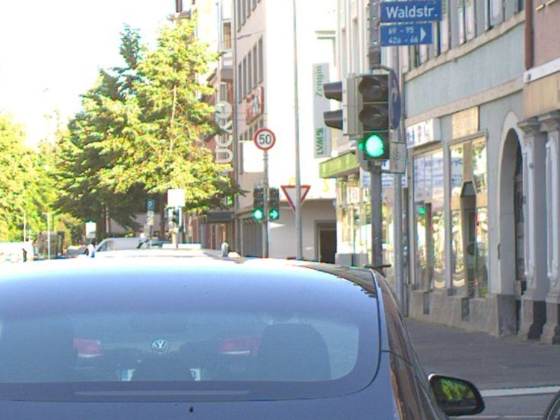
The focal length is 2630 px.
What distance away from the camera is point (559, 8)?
3888cm

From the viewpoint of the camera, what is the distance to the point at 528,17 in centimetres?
4177

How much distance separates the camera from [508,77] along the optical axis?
4401cm

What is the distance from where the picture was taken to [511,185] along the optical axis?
143ft

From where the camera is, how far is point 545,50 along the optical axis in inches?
1587

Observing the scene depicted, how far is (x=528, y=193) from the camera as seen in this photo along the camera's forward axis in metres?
42.6
